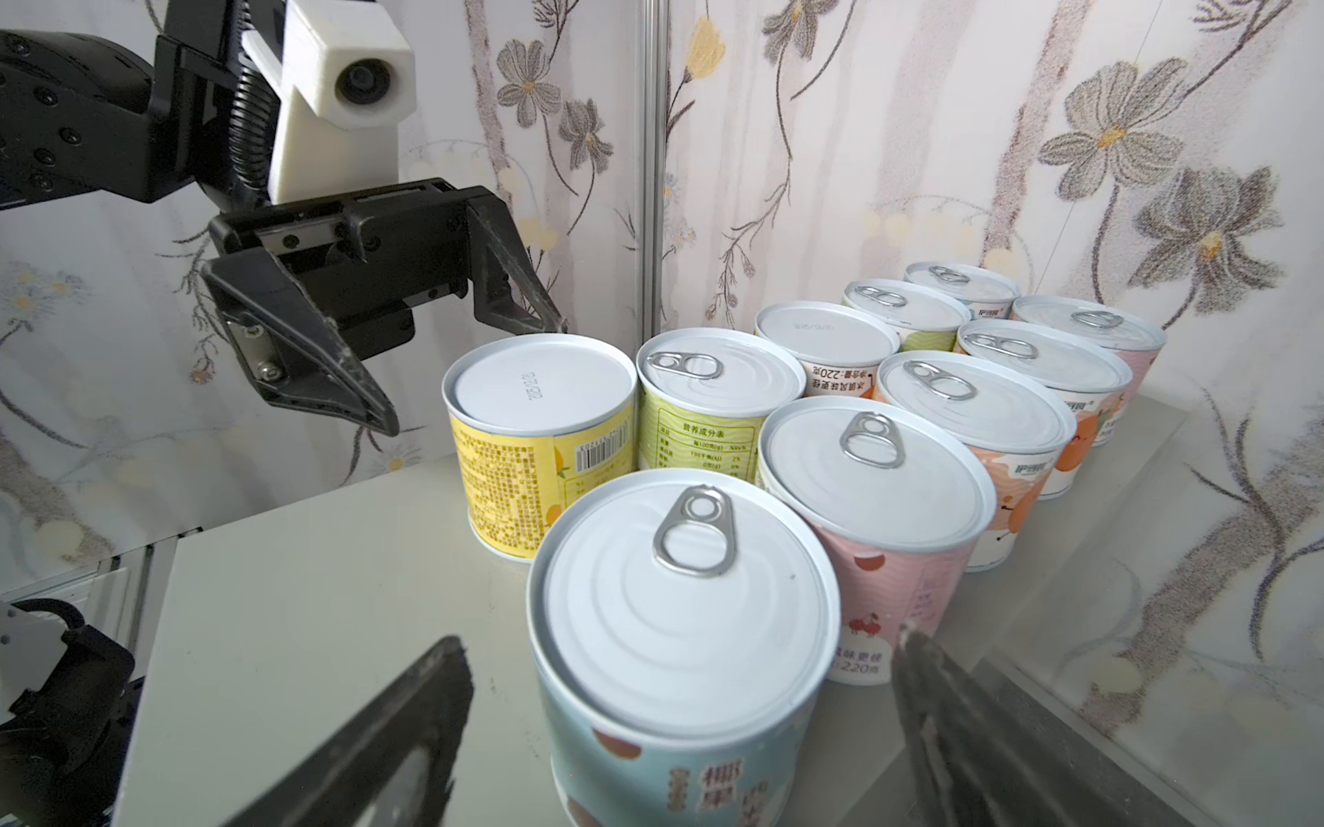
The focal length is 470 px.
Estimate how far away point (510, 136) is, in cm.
67.7
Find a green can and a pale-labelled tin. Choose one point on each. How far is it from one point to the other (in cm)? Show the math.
Green can: pixel (719, 377), depth ≈ 20.5 cm
Pale-labelled tin: pixel (683, 581), depth ≈ 11.6 cm
Offset in the image plane ≈ 5.4 cm
Depth offset = 20.5 - 11.6 = 8.9 cm
Total distance = √(offset in the image plane² + depth offset²) = √(5.4² + 8.9²) = 10.4 cm
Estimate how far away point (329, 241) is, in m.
0.201
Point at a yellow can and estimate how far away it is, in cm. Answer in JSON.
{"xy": [540, 391], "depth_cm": 18.4}
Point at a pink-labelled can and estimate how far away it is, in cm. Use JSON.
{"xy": [885, 484], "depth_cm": 15.3}
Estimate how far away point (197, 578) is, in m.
0.175
